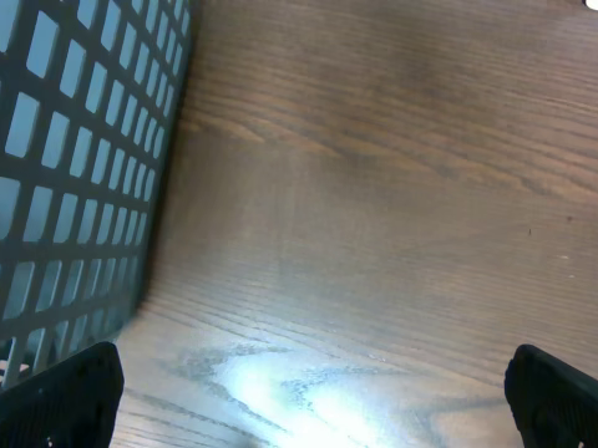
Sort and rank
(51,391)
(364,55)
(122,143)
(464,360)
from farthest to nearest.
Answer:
(364,55) > (464,360) > (122,143) > (51,391)

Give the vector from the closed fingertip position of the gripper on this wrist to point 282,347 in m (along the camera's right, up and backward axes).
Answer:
(-0.017, -0.079, -0.274)

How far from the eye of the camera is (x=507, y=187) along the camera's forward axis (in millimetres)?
366

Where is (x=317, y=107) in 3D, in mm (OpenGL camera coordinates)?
(17, 111, -384)

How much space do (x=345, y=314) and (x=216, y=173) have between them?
178mm

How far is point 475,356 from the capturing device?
356mm

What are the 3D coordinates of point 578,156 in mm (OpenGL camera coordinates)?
(258, 63, -364)

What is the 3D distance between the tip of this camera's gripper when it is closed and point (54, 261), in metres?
0.176

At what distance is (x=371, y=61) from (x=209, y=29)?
0.530 ft

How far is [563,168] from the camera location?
1.193 ft

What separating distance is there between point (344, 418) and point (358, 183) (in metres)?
0.214

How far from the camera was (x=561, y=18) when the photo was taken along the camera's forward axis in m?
0.375

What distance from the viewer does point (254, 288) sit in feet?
1.229

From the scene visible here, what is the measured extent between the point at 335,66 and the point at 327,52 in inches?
0.64

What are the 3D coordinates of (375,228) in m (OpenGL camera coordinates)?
(0.071, -0.004, -0.371)

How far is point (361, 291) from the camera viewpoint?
0.368 metres

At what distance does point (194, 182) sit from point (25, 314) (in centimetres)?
20.9

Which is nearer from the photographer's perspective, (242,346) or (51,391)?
(51,391)

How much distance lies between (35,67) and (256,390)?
11.86 inches

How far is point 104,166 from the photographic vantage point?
0.247 meters

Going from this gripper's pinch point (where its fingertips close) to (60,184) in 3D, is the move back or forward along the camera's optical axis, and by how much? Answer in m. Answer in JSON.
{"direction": "forward", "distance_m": 0.109}

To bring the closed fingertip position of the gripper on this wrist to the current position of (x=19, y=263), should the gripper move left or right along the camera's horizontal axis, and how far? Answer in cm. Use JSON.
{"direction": "left", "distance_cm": 12.8}

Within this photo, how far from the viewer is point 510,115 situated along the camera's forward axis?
1.217ft

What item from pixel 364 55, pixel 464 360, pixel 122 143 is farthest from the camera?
pixel 364 55

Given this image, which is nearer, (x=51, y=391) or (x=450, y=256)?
(x=51, y=391)

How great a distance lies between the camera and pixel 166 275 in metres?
0.381

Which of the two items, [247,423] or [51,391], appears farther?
[247,423]
